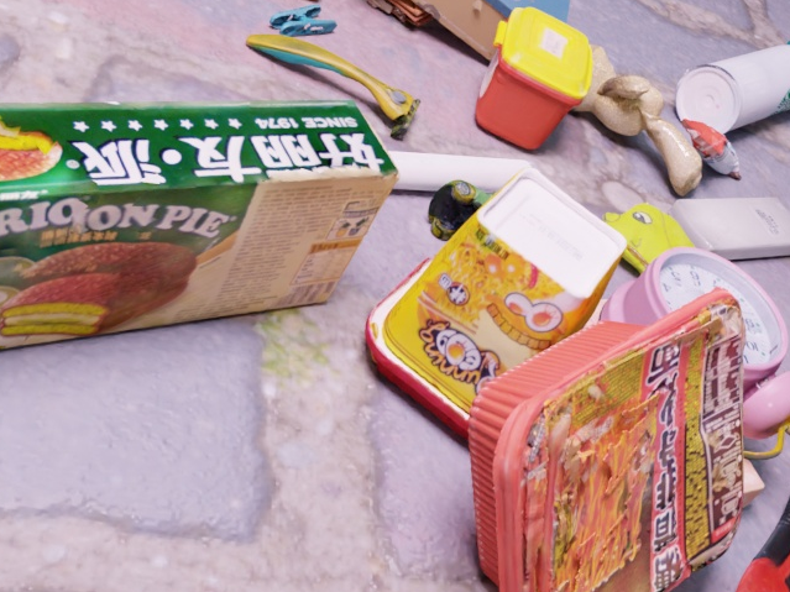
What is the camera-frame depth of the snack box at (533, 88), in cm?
88.9
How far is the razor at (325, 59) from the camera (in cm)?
82.3
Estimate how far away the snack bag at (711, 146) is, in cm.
98.4
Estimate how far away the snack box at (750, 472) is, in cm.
72.8
